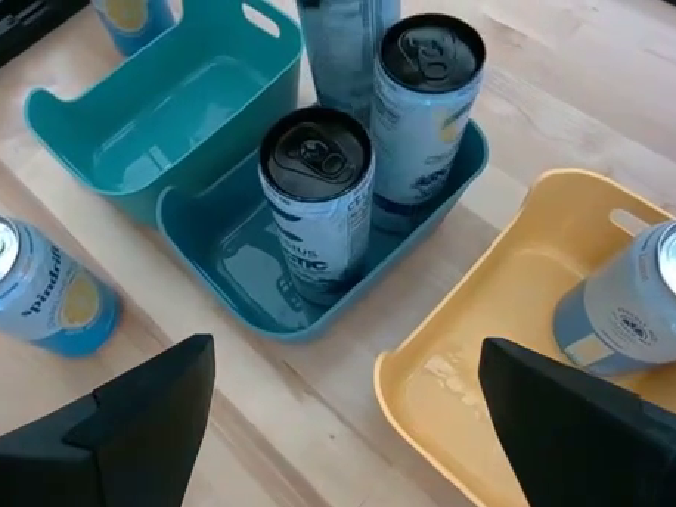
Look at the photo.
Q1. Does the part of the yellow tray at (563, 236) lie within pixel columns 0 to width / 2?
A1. no

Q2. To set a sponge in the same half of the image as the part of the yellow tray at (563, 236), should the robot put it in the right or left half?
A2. right

